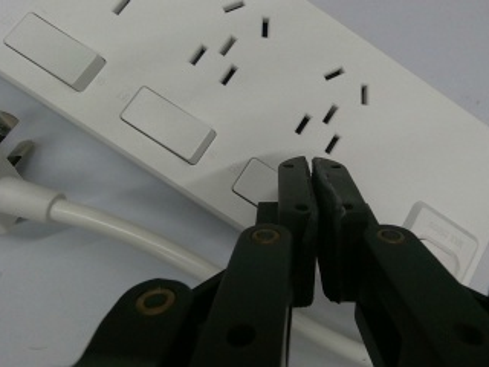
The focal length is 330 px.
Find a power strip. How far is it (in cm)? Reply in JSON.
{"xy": [219, 87], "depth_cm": 11.7}
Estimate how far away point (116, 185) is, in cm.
13.1
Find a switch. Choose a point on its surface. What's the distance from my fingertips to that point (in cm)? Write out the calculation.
Where the fingertips would meet: at (315, 189), depth ≈ 11.2 cm
Switch: at (52, 49), depth ≈ 10.9 cm
Ahead = object depth - fingertip depth = 10.9 - 11.2 = -0.3 cm
Right of the fingertips ≈ -8.7 cm
Down from the fingertips ≈ -4.6 cm
Straight-line distance = sqrt(ahead^2 + right^2 + down^2) = sqrt((-0.3)^2 + (-8.7)^2 + (-4.6)^2) = 9.8 cm
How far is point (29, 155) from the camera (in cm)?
12.7
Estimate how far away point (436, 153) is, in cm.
12.6
